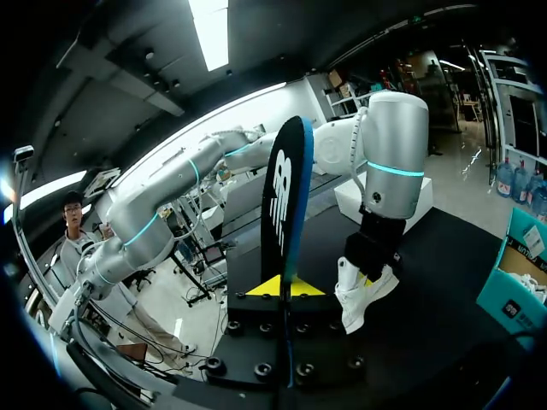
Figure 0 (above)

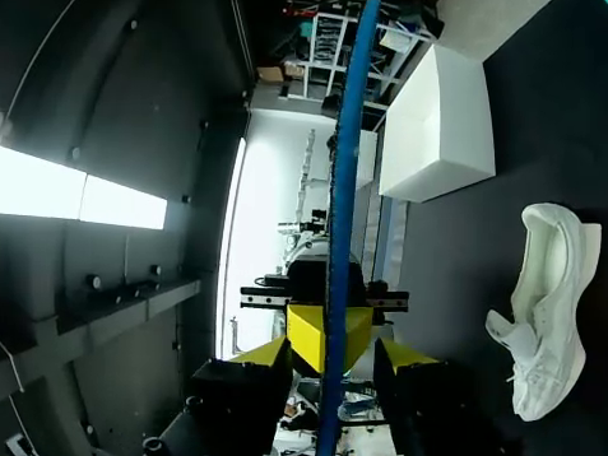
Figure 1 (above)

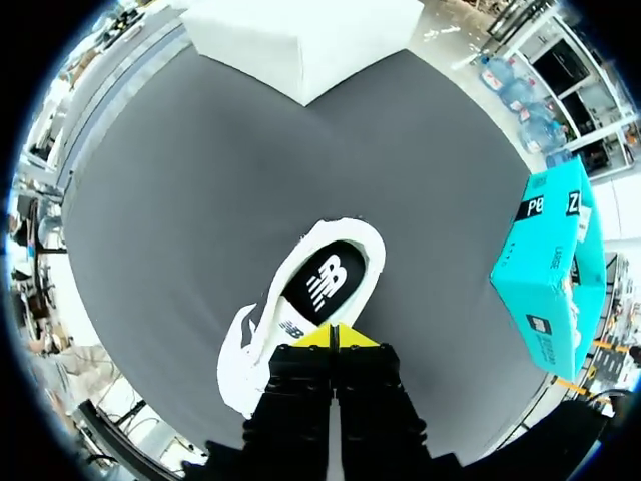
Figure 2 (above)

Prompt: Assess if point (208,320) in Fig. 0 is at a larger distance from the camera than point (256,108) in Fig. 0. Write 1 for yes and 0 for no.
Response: 0

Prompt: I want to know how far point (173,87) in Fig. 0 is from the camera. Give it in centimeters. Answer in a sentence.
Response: That's 266 centimetres.

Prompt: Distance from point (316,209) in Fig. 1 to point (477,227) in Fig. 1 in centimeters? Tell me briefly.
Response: Somewhere around 390 centimetres.

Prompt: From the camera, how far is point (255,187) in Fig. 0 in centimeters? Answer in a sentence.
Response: I'd estimate 213 centimetres.

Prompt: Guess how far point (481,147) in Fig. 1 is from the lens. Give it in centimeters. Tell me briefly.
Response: 43 centimetres or so.

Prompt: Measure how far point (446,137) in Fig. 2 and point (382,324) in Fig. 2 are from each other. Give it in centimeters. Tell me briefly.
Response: ~31 centimetres

